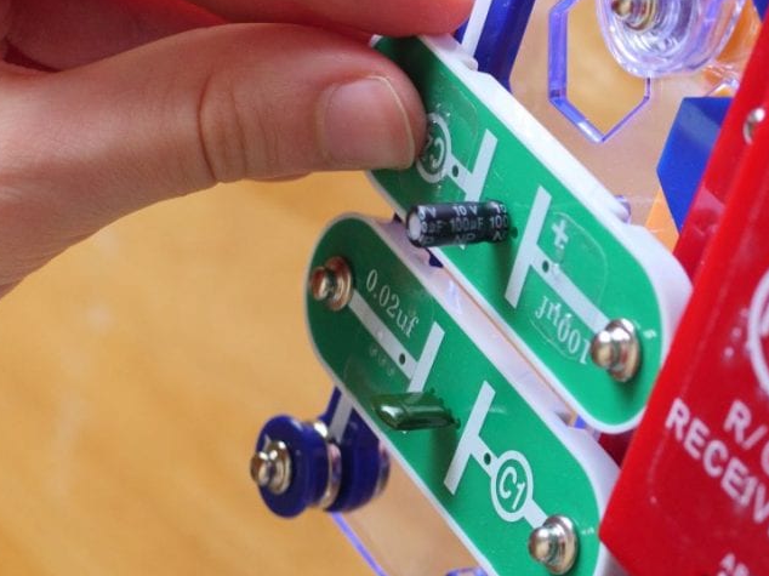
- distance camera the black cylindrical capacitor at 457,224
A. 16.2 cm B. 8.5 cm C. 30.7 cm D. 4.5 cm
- C.
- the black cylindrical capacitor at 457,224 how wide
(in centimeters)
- 0.4 cm
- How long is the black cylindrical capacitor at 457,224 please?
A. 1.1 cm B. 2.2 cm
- A.
